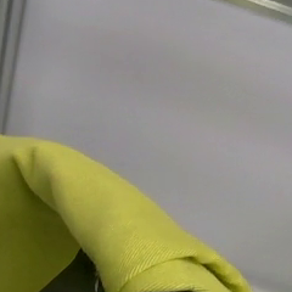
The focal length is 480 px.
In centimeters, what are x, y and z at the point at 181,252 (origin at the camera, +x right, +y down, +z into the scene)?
(0.7, 2.1, 9.1)

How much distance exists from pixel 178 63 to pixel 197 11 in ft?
0.262

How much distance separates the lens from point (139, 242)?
9.2cm

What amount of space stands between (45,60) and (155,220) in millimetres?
691

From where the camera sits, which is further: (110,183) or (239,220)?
(239,220)

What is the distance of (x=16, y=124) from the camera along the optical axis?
81.2cm

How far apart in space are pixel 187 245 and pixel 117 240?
0.046ft

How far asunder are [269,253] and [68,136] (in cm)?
40.4

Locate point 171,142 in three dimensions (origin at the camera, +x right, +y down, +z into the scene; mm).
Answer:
(40, -4, 778)

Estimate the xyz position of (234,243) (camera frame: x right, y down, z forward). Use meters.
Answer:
(0.155, 0.174, 0.838)

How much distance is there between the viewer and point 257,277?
859mm

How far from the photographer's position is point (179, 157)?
2.580ft

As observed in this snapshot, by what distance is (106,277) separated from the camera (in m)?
0.093

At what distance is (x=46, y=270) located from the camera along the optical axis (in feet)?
0.466

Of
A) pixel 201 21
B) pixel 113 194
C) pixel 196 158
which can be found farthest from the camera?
pixel 196 158

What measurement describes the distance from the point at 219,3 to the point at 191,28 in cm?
5.2

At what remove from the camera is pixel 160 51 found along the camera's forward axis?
2.355ft

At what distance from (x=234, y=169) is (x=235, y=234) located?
0.127m

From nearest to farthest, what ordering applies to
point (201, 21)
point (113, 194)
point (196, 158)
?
point (113, 194)
point (201, 21)
point (196, 158)

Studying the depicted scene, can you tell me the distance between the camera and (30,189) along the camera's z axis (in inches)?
5.22

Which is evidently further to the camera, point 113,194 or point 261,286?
point 261,286

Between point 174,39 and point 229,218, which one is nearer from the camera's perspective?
point 174,39

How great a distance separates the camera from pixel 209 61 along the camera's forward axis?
2.335 feet
